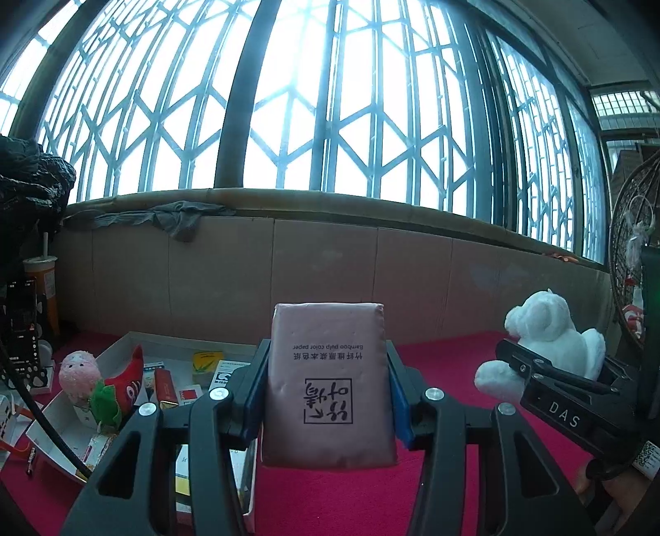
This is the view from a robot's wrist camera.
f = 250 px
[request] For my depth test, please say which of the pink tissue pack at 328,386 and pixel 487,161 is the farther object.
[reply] Of the pink tissue pack at 328,386 and pixel 487,161, the one farther from the camera is pixel 487,161.
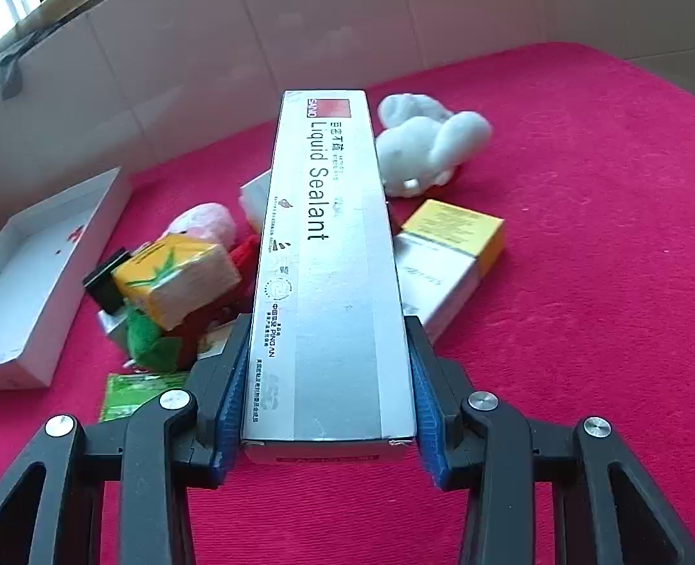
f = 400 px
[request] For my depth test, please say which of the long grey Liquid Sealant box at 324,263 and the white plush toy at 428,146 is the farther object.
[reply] Of the long grey Liquid Sealant box at 324,263 and the white plush toy at 428,146, the one farther from the camera is the white plush toy.
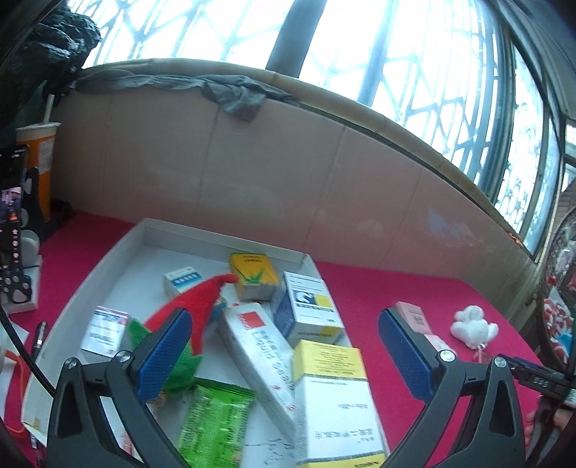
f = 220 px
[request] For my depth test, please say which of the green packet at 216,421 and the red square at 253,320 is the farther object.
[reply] Of the green packet at 216,421 and the red square at 253,320, the one farther from the camera is the red square.
